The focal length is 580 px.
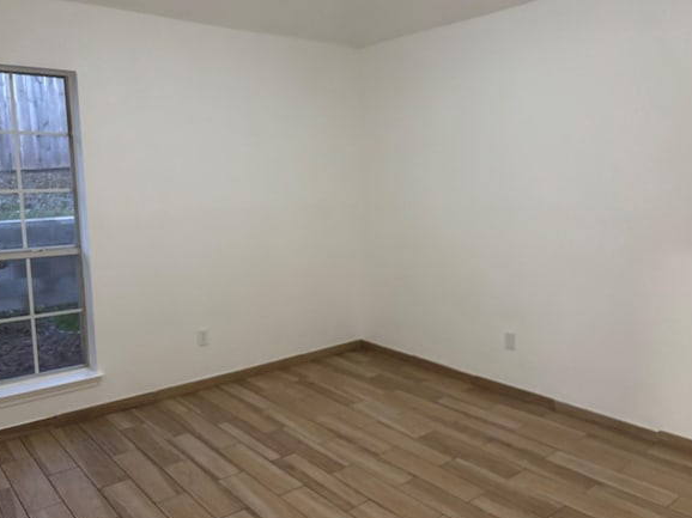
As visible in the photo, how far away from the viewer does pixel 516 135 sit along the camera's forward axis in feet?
11.7

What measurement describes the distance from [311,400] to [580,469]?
5.37 feet

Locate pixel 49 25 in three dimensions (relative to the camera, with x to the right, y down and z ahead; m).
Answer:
(-1.63, -1.28, 3.19)

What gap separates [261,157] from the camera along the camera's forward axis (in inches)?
162

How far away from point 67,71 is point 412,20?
7.05ft

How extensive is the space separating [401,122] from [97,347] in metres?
2.57

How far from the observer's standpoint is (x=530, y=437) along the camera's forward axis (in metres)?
3.18

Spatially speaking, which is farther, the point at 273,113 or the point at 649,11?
the point at 273,113

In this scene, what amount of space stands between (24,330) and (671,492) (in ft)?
11.3

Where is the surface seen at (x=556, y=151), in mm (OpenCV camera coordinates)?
(1215, -623, 3365)

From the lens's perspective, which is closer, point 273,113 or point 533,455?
point 533,455

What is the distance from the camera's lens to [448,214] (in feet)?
13.2

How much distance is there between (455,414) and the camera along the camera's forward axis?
11.5 feet

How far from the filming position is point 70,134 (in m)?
3.45

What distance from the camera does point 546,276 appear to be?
3.50m

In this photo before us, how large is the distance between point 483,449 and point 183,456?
155 cm

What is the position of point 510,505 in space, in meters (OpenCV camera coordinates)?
(0.71, 1.06, 2.53)

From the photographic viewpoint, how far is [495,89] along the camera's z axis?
11.9 ft

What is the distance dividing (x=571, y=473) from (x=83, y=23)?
3521mm

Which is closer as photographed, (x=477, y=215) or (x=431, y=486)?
(x=431, y=486)

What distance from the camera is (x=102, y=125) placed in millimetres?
3416

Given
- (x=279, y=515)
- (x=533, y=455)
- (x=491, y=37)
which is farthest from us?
(x=491, y=37)

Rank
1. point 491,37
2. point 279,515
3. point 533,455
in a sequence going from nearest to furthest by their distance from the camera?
1. point 279,515
2. point 533,455
3. point 491,37
